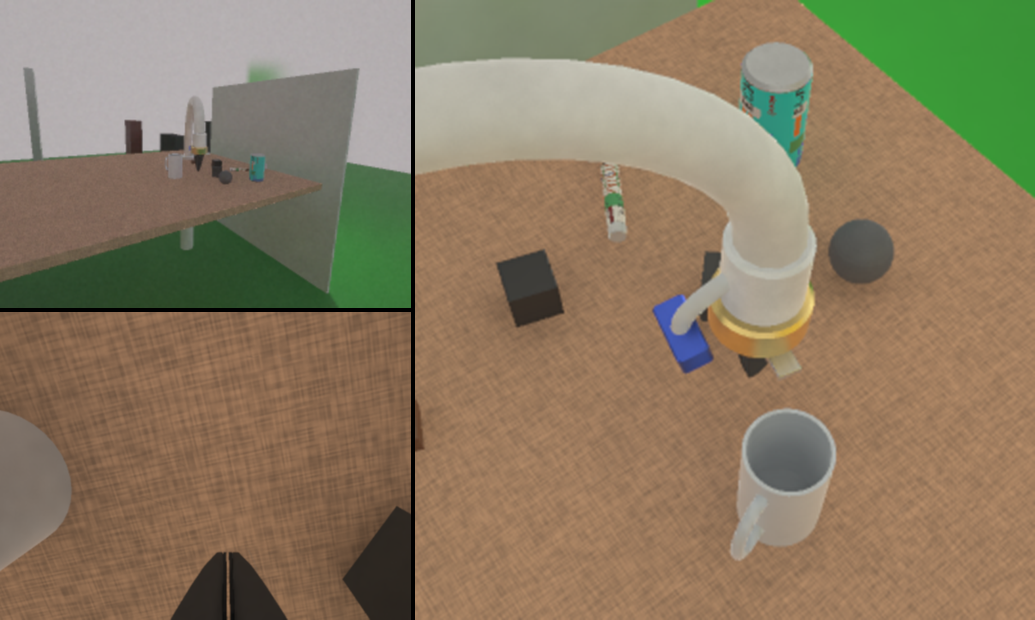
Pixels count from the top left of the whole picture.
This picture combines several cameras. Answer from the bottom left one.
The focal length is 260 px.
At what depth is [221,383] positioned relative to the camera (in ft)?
0.358

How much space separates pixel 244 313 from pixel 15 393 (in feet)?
0.339

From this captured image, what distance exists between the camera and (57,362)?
113mm

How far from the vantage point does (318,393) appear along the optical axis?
0.349 feet

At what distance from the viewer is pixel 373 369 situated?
0.102 meters

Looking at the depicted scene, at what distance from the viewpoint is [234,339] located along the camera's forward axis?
10.5cm

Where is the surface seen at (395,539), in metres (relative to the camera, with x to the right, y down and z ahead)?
(0.084, 0.033, 0.106)

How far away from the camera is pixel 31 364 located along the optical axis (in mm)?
114

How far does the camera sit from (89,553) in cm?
13.2

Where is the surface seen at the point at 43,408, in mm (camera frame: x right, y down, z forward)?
(-70, -25, 118)

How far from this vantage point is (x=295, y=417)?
10.9 cm

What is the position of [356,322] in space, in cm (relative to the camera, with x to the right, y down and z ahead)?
(6.2, -5.8, 9.9)

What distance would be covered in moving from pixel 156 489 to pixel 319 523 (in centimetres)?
7.9

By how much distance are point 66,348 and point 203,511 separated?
0.298 ft

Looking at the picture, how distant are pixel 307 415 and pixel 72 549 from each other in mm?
129

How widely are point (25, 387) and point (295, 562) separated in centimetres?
14.8

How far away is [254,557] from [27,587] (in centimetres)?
11.7

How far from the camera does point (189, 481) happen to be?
4.72 inches

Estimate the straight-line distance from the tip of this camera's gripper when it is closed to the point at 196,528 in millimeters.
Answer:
30
